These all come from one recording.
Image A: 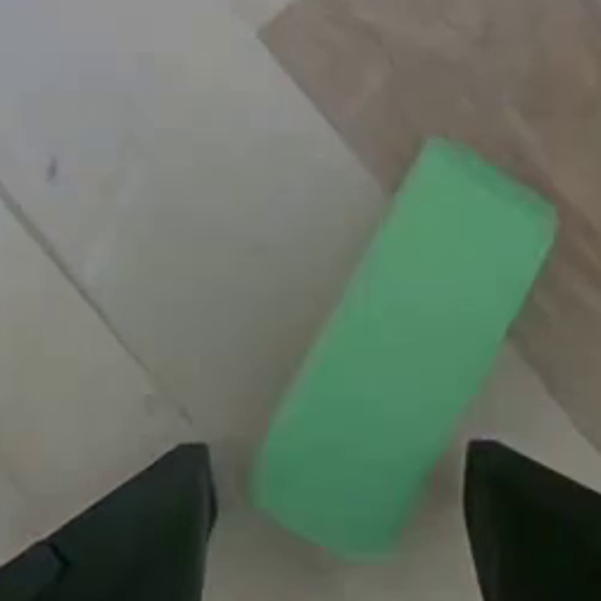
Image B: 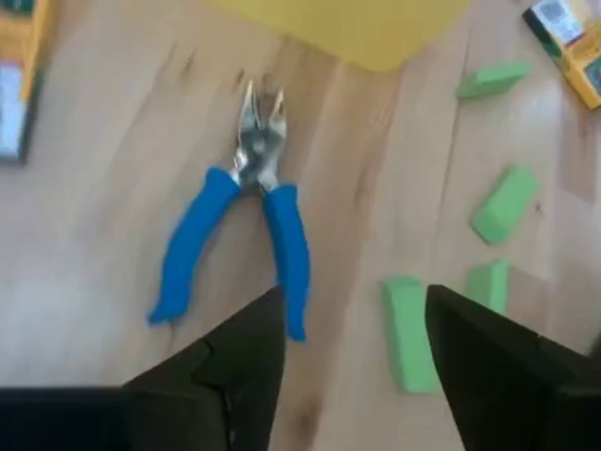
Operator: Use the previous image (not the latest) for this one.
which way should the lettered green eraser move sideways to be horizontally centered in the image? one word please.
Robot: Left
